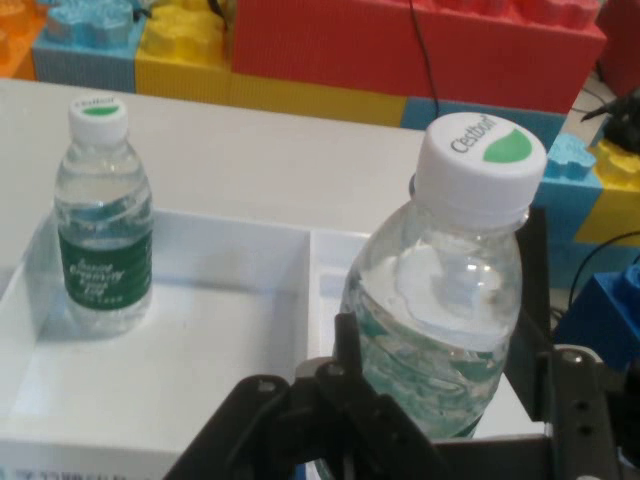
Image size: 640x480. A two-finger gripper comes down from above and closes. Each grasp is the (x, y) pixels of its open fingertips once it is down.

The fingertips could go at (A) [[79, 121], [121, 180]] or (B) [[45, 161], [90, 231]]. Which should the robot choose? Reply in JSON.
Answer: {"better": "A", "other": "misses"}

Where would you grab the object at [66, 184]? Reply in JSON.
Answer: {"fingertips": [[51, 175], [160, 140]]}

